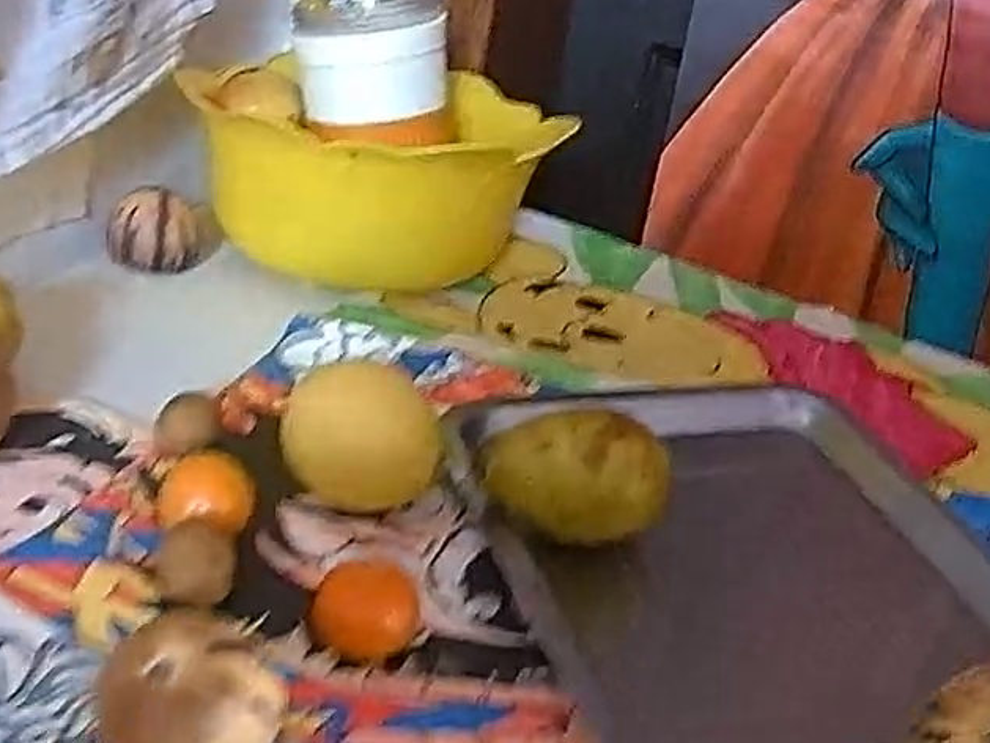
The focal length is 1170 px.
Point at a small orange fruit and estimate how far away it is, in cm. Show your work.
Location: (362, 616)
Edge pixels: (309, 612), (419, 612)
Apparent span = 419 - 309 = 110 px
Actual span ≈ 3.4 cm
Depth = focal length · actual span / apparent span = 1170 · 3.4 / 110 = 36.2 cm
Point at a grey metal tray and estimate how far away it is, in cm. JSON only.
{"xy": [773, 636], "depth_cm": 41.0}
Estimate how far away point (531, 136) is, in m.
0.65
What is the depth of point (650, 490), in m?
0.43
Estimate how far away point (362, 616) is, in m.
0.36
